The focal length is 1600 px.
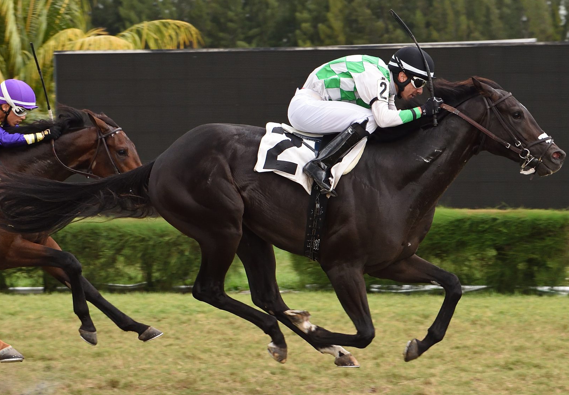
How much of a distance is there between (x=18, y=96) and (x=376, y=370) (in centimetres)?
325

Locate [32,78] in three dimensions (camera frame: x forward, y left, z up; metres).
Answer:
(28.61, 4.50, 2.13)

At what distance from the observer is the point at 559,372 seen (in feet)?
33.1

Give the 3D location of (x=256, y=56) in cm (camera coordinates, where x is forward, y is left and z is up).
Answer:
(2081, 36, 182)

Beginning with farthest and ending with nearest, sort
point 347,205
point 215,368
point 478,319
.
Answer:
1. point 478,319
2. point 215,368
3. point 347,205

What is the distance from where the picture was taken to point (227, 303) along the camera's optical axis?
953 centimetres

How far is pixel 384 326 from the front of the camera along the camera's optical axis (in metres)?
12.7

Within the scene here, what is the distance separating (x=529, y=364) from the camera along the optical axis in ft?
34.5

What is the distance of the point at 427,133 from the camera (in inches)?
362

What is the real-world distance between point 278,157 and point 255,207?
34 cm

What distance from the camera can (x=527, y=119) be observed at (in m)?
9.08

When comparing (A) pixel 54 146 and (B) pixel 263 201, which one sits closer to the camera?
(B) pixel 263 201

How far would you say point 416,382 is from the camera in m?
9.75

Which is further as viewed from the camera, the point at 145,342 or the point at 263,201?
the point at 145,342

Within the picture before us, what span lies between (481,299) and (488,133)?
617cm

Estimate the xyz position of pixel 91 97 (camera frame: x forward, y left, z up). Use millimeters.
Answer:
(20952, 2529, 1310)

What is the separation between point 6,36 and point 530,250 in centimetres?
1512

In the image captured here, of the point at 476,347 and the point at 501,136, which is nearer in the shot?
the point at 501,136

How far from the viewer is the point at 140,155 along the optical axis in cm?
2060

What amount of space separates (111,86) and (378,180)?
12.4 metres

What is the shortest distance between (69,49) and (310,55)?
8.96 m

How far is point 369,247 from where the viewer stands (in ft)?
28.9

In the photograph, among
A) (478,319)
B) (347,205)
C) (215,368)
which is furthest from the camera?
(478,319)
